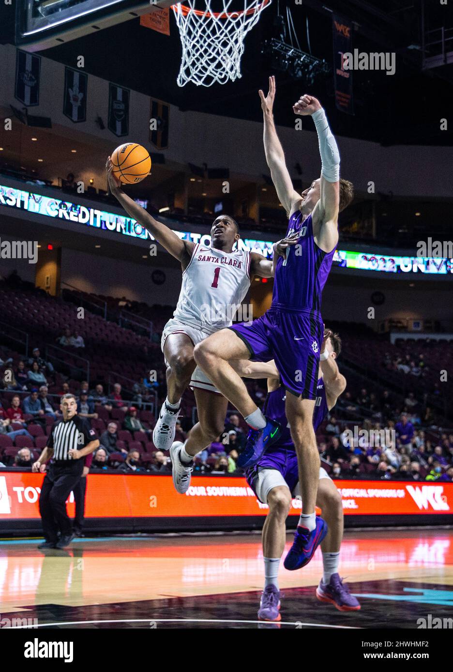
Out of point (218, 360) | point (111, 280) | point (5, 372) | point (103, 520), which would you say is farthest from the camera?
point (111, 280)

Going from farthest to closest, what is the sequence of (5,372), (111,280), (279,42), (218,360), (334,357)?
(111,280) > (279,42) > (5,372) > (334,357) > (218,360)

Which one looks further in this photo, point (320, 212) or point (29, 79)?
point (29, 79)

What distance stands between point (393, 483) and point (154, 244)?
1461 centimetres

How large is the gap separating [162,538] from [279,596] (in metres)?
8.55

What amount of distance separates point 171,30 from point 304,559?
29.6 meters

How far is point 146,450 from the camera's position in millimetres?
17328

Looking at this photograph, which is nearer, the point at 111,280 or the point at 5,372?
the point at 5,372

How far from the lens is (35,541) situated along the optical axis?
1243 cm

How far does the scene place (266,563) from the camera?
221 inches

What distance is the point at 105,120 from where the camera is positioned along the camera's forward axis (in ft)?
99.5

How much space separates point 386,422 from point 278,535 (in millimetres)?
20496

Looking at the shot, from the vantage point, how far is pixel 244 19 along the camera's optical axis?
55.3ft

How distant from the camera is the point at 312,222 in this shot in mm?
5652

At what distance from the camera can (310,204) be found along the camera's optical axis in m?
5.79

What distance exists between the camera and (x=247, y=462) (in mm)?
5301

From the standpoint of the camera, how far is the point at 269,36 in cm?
2362

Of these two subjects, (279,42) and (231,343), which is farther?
(279,42)

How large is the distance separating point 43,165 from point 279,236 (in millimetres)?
10630

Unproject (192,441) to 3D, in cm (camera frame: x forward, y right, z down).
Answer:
(627, -28, 87)

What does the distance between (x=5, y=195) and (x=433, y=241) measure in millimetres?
20652

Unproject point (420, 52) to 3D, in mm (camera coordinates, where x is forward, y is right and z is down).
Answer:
(25047, 6389, -9340)

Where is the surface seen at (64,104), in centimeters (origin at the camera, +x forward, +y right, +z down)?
(2891, -616, -883)
